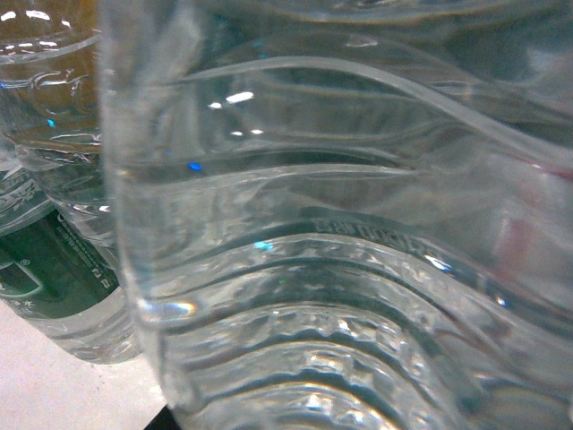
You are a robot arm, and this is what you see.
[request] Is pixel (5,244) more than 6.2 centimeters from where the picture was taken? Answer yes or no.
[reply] yes
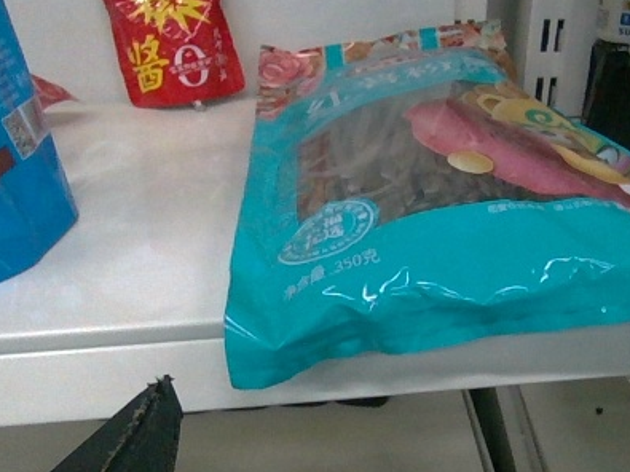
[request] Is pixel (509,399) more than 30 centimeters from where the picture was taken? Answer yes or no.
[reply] yes
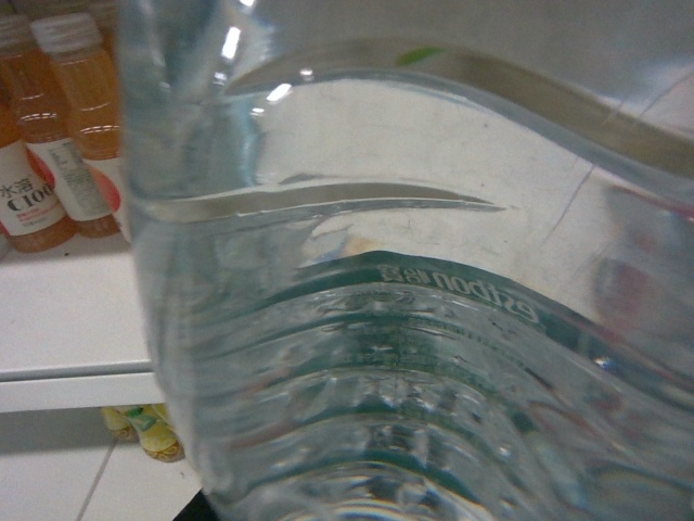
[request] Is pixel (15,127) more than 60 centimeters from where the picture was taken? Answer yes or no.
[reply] no
